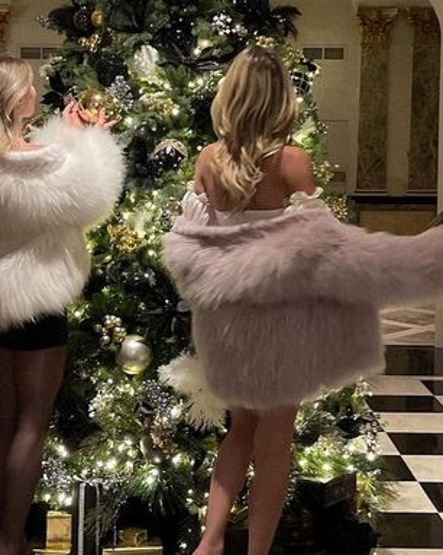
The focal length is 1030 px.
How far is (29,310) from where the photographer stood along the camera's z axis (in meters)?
3.16

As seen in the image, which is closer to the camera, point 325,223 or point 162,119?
point 325,223

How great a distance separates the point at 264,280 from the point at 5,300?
2.74 ft

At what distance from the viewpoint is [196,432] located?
3.68m

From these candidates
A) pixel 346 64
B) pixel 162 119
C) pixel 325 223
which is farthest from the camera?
pixel 346 64

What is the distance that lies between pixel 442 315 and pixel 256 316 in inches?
182

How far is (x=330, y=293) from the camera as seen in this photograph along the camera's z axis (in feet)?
9.48

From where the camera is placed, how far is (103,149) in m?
3.23

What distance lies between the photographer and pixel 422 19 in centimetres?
1109

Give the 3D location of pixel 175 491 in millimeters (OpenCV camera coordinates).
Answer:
(-160, 733, 3650)

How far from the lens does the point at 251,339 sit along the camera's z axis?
294cm

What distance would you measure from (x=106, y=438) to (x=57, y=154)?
1112 millimetres

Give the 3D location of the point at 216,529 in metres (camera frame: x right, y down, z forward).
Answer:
(-0.02, 0.75, 3.20)

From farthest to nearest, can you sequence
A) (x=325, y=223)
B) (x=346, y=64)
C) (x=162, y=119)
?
1. (x=346, y=64)
2. (x=162, y=119)
3. (x=325, y=223)

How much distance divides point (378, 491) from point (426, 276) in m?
1.42

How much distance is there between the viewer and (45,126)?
3301mm

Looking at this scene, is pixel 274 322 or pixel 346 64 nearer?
pixel 274 322

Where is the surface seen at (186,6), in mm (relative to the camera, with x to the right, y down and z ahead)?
(-122, -937, 3497)

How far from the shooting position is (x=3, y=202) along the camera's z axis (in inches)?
122

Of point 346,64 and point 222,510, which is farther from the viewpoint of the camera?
point 346,64

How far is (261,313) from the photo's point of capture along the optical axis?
2932 millimetres

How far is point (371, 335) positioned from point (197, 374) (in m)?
0.66

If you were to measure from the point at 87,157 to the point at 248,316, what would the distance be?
0.73 m
